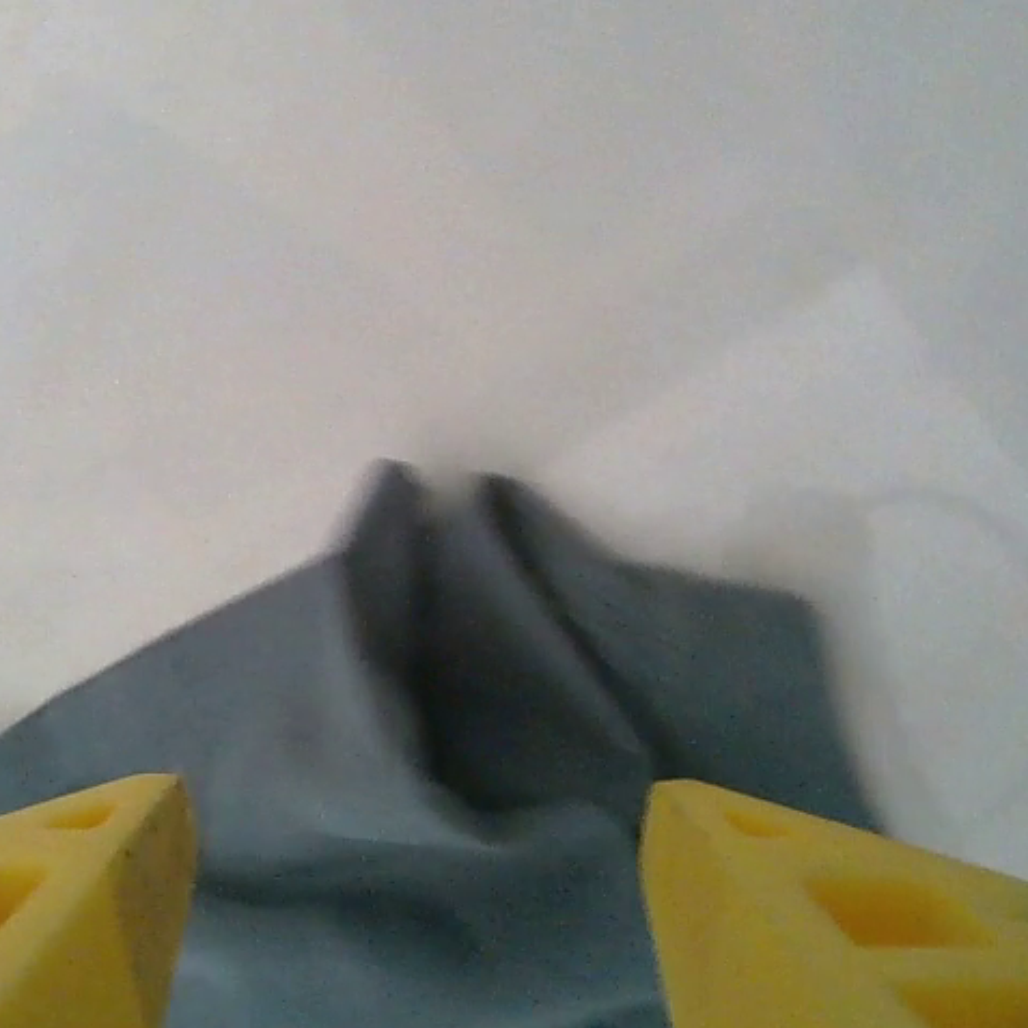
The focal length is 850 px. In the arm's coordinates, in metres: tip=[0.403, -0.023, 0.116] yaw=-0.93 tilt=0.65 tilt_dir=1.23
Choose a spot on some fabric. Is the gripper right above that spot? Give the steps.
Fabric: pixel (419, 733)
Going straight down, the gripper lands at: (590, 700)
Gap right in the picture ≈ -0.039 m
Gap up in the picture ≈ -0.009 m
Picture right, in the arm's axes = (cos(yaw), sin(yaw)) = (cos(-0.93), sin(-0.93)) = (0.598, -0.802)
Picture up, in the arm's axes = (-sin(yaw), cos(yaw)) = (0.802, 0.598)
Move = gap right × picture right + gap up × picture up = -0.039 × (0.598, -0.802) + (-0.009) × (0.802, 0.598) = (-0.031, 0.026) m
Goal = tip + move = (0.403, -0.023) + (-0.031, 0.026) = (0.372, 0.003) m
Distance to move = √((-0.031)² + 0.026²) = 0.040 m
Lined up (within 0.02 m)? 0.040 ≥ 0.02, so no
